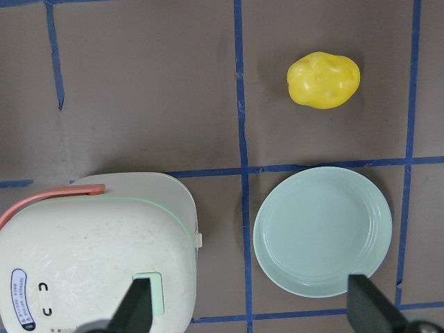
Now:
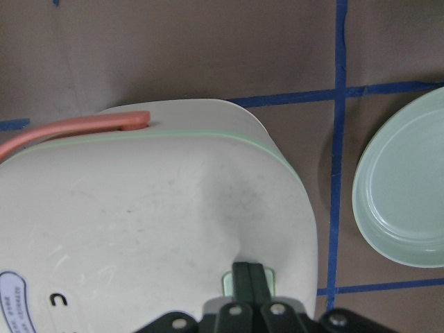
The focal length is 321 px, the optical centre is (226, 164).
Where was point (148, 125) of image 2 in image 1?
[103, 191]
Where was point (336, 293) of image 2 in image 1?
[253, 319]
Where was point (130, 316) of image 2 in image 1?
[81, 298]
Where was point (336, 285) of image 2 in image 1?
[253, 312]
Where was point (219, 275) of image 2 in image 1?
[131, 275]
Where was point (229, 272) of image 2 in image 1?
[136, 273]
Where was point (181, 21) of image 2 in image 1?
[139, 122]
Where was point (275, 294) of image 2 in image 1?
[161, 288]
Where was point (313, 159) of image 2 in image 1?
[229, 214]
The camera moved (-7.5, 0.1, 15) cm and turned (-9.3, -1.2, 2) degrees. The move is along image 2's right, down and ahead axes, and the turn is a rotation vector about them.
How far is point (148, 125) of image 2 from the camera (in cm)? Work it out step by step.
Same point in image 1: (103, 191)
Lens distortion: small
Corrected for the turn = (103, 191) rotated by (9.3, 1.2, -2) degrees = (111, 143)
Shift in x = 111 − 148 = -37 px
Pixels from centre = 111 − 226 = -115 px
Depth = (focal length × move right − pixels from centre × move ahead) / shift = (321 × (-7.5) − (-115) × 15) / (-37) = (-2407.5 − (-1725)) / (-37) = -682.5 / (-37) = 18.4 cm
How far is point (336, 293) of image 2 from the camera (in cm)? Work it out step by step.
Same point in image 1: (253, 319)
Lens distortion: small
Corrected for the turn = (253, 319) rotated by (9.3, 1.2, -2) degrees = (262, 258)
Shift in x = 262 − 336 = -74 px
Pixels from centre = 262 − 226 = 36 px
Depth = (focal length × move right − pixels from centre × move ahead) / shift = (321 × (-7.5) − 36 × 15) / (-74) = (-2407.5 − 540) / (-74) = -2947.5 / (-74) = 39.8 cm
